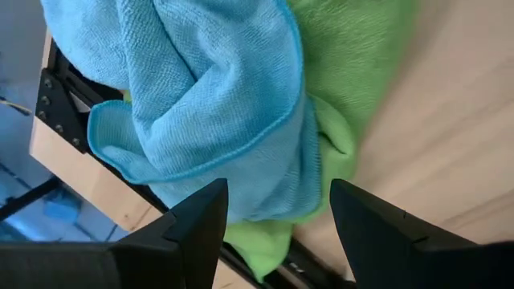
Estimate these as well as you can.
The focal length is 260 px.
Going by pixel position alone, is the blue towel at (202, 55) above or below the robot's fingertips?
Above
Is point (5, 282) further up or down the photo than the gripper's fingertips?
Down
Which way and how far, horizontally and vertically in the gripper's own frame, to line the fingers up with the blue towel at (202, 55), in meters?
Left by 0.04 meters, up by 0.05 meters
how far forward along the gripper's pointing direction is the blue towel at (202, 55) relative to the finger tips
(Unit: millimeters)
57 millimeters
